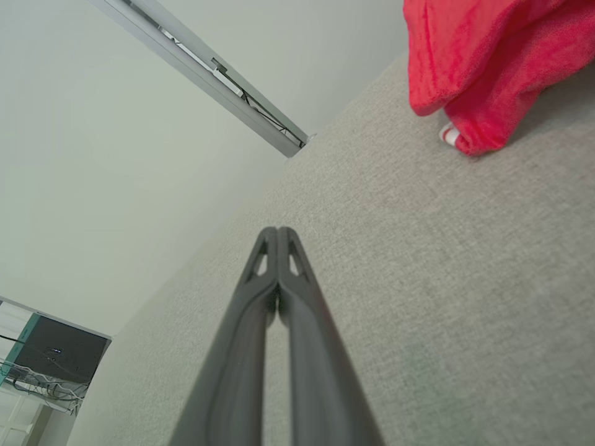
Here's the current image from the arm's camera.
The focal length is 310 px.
[request] Check if the garment at (506,56) is closer to camera than the surface at (458,142). (yes/no)
[reply] yes
[request] Give the depth of the surface at (73,172) relative to the camera.
[reply] ~0.701 metres
[request] Check: the surface at (212,323) nearer than 0.6 metres to camera? (yes/no)
[reply] yes
[request] What is the depth value of the surface at (169,19)?
[reply] ~0.534 metres
[request] Would the surface at (325,199) be farther from the viewpoint than the surface at (358,207)? (yes/no)
[reply] yes
[request] distance camera the surface at (439,196)
[reply] ~0.183 metres
[request] How far is the garment at (506,56) from the surface at (73,172)?
[reply] ~0.853 metres
